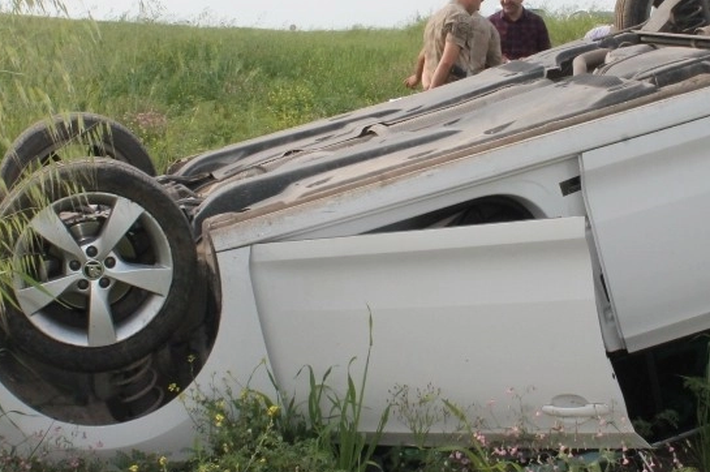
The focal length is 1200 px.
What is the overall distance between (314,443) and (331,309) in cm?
39

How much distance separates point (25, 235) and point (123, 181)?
1.18ft

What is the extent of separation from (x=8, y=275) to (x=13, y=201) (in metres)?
0.22

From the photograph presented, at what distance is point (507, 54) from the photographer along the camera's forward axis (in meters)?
8.76

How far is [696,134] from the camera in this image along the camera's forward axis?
360cm

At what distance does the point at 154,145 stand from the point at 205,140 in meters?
0.51

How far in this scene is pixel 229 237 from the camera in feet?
11.9

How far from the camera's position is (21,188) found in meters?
3.40

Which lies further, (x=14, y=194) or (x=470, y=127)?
(x=470, y=127)

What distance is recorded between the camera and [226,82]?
13420 mm

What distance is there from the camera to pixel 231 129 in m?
10.8

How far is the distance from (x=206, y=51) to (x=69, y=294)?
11558mm

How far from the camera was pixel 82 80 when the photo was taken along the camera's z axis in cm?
354

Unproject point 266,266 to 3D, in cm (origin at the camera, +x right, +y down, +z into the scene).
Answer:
(-26, 9, 362)

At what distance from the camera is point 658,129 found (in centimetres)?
360

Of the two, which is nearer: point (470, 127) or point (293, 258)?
point (293, 258)

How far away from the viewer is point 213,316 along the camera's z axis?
3881 millimetres

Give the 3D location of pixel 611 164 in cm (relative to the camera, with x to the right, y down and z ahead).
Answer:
(78, -21, 357)

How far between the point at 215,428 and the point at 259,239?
1.90ft

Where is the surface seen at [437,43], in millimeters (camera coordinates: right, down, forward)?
(555, -1305, 8057)
